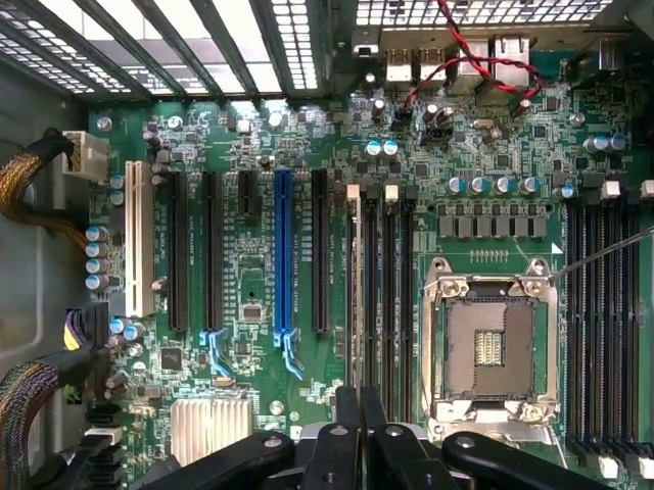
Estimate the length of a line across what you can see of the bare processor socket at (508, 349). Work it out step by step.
True size ~ 7.6 cm
Edge pixels: (421, 349), (556, 349)
Size in the image = 556 - 421 = 135 px
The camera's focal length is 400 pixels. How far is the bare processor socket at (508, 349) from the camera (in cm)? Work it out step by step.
Depth = focal length * true size / size in the image = 400 * 7.6 / 135 = 22.5 cm
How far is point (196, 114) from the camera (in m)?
0.233
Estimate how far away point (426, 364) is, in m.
0.228
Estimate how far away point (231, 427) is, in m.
0.227
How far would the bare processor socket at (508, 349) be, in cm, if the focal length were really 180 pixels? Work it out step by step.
Depth = focal length * true size / size in the image = 180 * 7.6 / 135 = 10.1 cm
